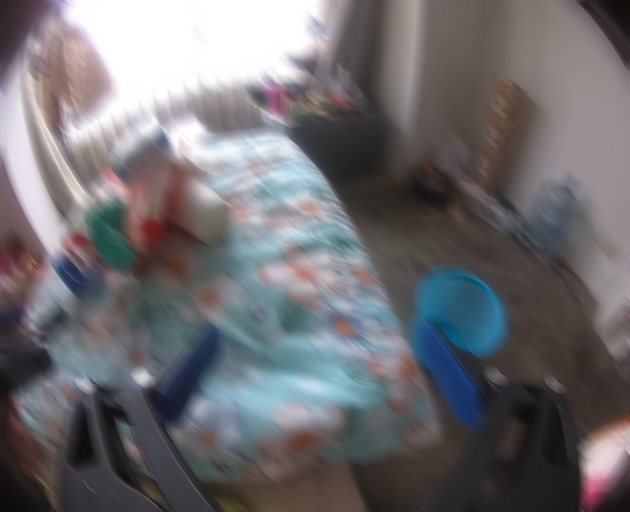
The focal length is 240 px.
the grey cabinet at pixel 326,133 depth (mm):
1083
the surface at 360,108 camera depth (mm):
1186
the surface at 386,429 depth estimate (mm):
165
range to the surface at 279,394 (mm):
173
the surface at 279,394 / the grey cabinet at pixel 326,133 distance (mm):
1163
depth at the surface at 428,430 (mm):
172
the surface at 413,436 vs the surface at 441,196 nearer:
surface at 413,436
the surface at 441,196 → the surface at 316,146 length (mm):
712
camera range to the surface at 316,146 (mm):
1107
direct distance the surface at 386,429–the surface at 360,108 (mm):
1441
